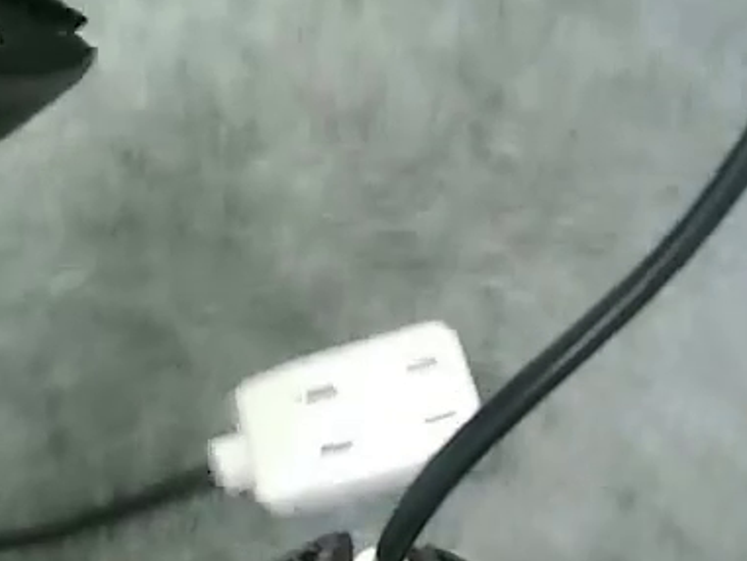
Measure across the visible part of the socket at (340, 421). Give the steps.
Actual span ≈ 3.4 cm
Opposite edges: (321, 352), (362, 497)
Span in pixels = √((362 - 321)² + (497 - 352)²) = 151 px
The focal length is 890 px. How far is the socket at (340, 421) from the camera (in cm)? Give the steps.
Depth = focal length · actual span / span in pixels = 890 · 3.4 / 151 = 20.0 cm
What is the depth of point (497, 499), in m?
0.21
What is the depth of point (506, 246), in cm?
24.1
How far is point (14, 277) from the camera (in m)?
0.21
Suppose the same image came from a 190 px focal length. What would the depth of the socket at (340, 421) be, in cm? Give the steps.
Depth = focal length · actual span / span in pixels = 190 · 3.4 / 151 = 4.3 cm
